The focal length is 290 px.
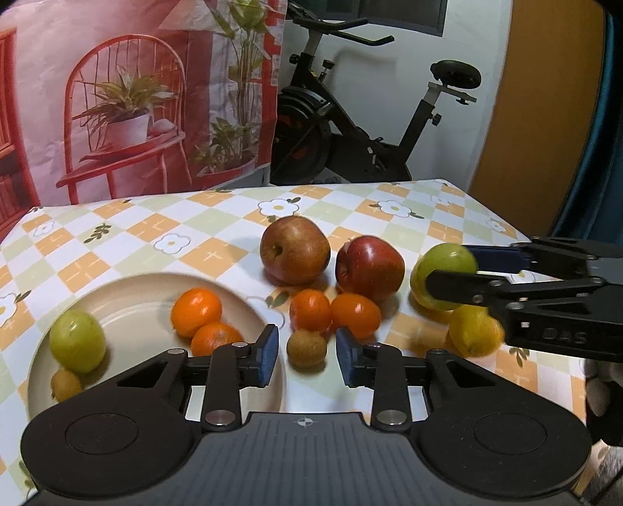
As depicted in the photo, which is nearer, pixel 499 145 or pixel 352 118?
pixel 499 145

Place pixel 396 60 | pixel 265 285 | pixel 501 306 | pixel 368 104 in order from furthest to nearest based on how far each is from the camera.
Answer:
pixel 368 104
pixel 396 60
pixel 265 285
pixel 501 306

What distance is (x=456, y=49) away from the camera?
36.68 inches

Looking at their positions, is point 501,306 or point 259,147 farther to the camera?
point 259,147

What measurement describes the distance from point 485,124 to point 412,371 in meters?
1.435

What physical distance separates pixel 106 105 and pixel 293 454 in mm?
842

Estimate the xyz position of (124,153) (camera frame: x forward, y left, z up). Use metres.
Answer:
(0.664, 0.514, 0.311)

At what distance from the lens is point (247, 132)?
1.094 metres

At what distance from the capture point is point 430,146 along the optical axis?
4.156 feet

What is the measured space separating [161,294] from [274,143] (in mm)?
1278

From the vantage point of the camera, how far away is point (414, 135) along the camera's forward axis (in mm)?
1039

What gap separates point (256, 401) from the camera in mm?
173

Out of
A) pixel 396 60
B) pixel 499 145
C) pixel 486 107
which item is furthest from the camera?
pixel 396 60

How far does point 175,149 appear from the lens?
83.0 centimetres

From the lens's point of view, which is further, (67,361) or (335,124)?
(335,124)

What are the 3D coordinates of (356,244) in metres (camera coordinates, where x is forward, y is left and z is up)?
(0.244, -0.042, 0.015)

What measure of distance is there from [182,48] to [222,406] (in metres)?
0.965

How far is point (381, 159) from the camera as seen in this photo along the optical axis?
118.2cm

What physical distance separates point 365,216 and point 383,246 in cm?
16.7

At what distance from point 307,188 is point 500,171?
2.105 ft

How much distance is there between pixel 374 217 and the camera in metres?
0.405

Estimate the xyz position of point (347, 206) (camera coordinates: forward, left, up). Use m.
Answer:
(0.425, -0.062, 0.084)

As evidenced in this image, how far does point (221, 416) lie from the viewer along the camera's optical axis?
62 millimetres
